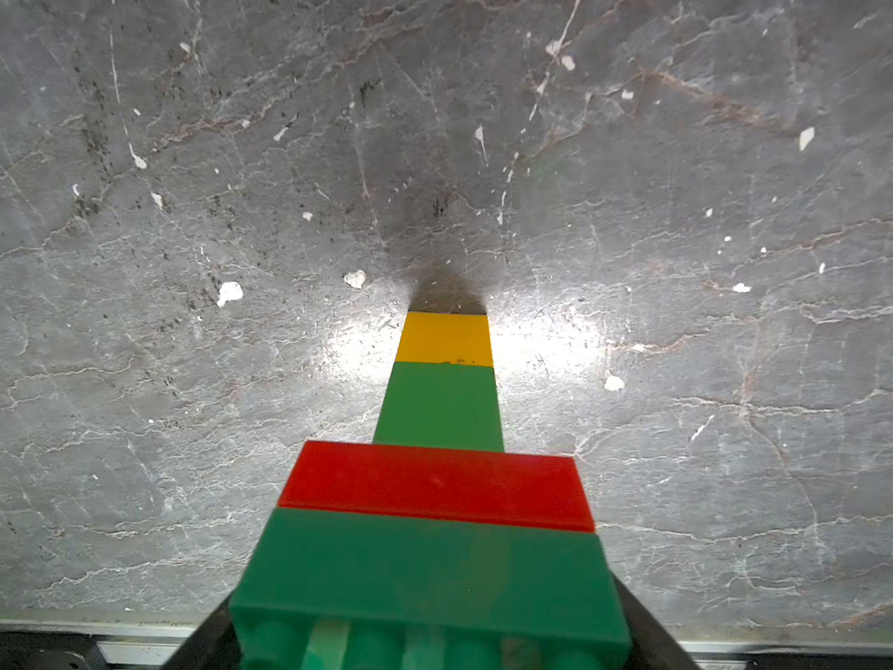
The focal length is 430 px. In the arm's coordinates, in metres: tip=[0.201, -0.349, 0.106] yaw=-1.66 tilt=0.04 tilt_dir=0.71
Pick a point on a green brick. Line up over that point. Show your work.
Green brick: pixel (439, 405)
Where the gripper would land: (428, 596)
Gap right in the picture ≈ 0.002 m
Gap up in the picture ≈ 0.024 m
Picture right, in the arm's axes = (cos(yaw), sin(yaw)) = (cos(-1.66), sin(-1.66)) = (-0.089, -0.996)
Picture up, in the arm's axes = (-sin(yaw), cos(yaw)) = (0.996, -0.089)
Move = gap right × picture right + gap up × picture up = 0.002 × (-0.089, -0.996) + 0.024 × (0.996, -0.089) = (0.024, -0.004) m
Target = tip + move = (0.201, -0.349) + (0.024, -0.004) = (0.225, -0.353) m
Distance to move = √(0.024² + (-0.004)²) = 0.024 m
Already lined up (within 0.02 m)? 0.024 ≥ 0.02, so no
